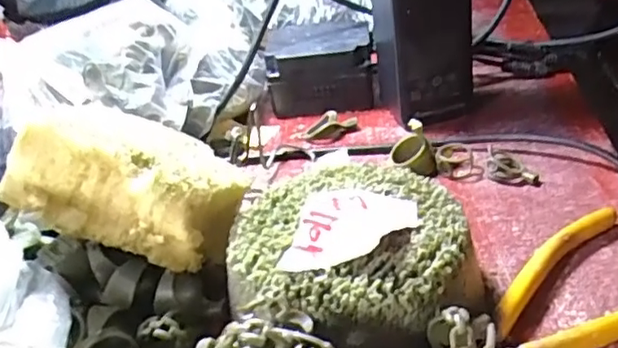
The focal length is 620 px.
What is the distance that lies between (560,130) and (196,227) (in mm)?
252

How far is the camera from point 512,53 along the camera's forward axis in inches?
18.20

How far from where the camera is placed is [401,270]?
0.237 m

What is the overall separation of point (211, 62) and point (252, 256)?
0.684ft

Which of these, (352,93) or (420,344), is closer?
(420,344)

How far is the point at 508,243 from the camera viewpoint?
0.306 m

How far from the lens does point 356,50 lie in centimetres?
44.4

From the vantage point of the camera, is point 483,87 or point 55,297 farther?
point 483,87

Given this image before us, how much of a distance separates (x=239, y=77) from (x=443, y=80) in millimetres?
142

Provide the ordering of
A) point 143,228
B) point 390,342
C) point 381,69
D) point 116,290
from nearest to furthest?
1. point 390,342
2. point 143,228
3. point 116,290
4. point 381,69

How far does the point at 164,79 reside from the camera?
0.401 m

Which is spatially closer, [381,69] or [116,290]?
[116,290]

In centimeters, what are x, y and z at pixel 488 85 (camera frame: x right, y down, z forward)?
(13.9, -6.9, 47.6)

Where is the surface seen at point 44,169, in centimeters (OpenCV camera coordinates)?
(-11.2, -0.2, 26.7)

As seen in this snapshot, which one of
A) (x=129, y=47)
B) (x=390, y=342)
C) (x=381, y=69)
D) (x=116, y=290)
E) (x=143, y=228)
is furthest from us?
(x=381, y=69)

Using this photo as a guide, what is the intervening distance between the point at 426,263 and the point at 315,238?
0.146 ft

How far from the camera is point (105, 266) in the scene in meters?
0.289

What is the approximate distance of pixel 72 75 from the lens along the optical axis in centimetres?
37.5

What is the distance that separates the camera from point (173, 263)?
27.0 cm

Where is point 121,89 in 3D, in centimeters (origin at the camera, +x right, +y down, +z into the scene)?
(-11.0, -5.0, 36.8)

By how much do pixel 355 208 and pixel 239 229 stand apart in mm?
54

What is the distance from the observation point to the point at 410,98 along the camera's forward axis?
1.332 ft

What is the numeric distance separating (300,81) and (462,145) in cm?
13.1
